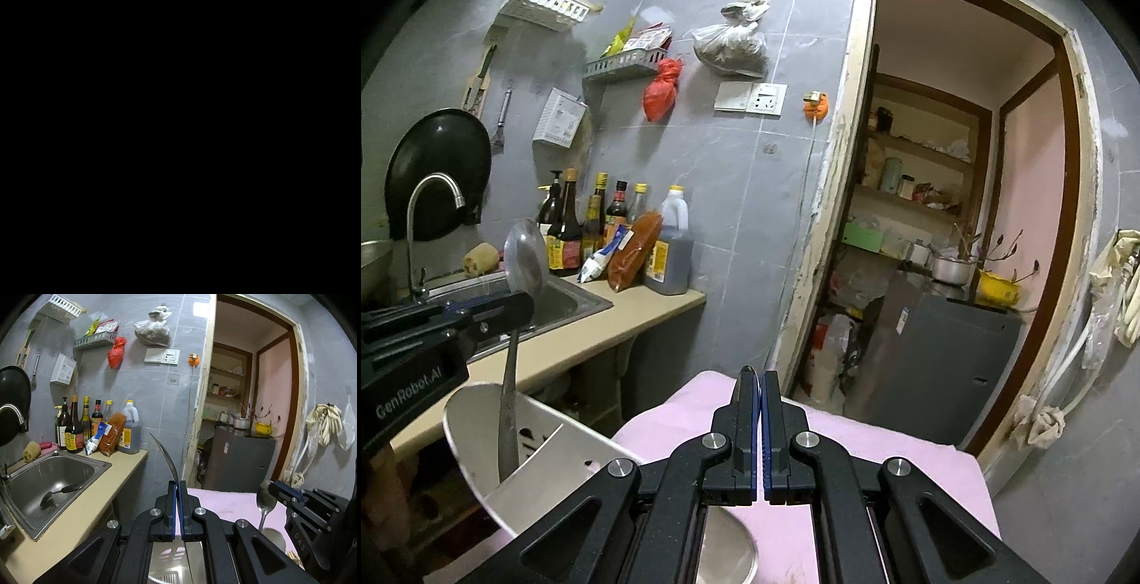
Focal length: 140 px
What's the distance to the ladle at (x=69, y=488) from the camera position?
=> It's about 12.1 inches away.
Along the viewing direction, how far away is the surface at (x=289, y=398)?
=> 34.8 inches from the camera.
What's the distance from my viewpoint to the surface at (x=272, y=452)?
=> 43.0 inches from the camera.
